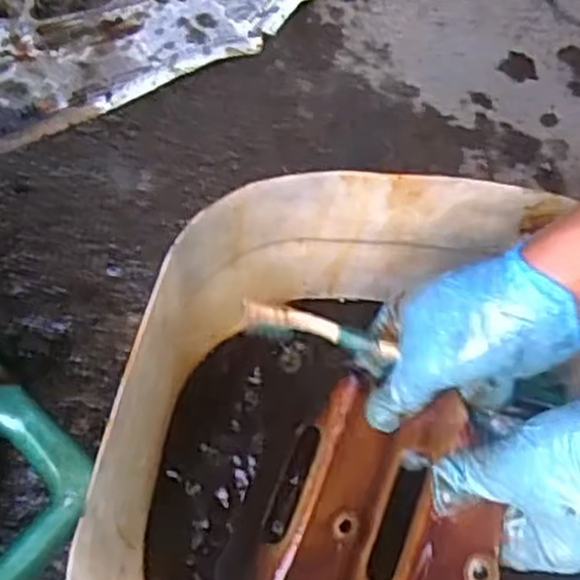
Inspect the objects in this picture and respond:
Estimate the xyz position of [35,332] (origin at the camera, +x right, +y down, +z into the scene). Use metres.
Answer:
(-0.183, 0.029, 0.577)

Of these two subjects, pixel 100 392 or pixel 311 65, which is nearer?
pixel 100 392

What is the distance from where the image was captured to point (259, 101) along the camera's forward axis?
680 millimetres

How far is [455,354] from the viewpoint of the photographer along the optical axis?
0.417 meters

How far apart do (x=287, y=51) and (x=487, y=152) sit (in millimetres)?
196

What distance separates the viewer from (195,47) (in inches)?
27.14

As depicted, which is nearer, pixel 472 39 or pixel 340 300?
pixel 340 300

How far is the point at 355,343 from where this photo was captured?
0.478 metres

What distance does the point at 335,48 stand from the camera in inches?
27.66

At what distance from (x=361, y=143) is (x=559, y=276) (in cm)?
29.3

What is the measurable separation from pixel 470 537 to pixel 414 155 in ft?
1.102

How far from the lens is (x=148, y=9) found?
2.341 feet

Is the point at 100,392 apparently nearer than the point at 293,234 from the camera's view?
No

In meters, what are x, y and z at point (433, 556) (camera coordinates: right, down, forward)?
(0.073, 0.134, 0.423)

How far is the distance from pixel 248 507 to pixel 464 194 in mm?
231

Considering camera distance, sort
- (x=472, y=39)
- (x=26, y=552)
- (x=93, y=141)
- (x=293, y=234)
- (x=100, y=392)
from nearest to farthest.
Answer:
(x=26, y=552), (x=293, y=234), (x=100, y=392), (x=93, y=141), (x=472, y=39)

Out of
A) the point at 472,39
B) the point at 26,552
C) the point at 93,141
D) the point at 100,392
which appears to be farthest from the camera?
the point at 472,39

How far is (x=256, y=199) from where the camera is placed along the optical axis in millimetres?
450

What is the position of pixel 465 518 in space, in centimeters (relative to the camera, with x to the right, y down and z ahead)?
(8.9, 11.4, 42.1)

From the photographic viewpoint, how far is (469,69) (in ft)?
2.325

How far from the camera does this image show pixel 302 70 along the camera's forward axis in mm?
690

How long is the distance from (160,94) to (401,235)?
0.930ft

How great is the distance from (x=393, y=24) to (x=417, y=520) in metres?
0.468
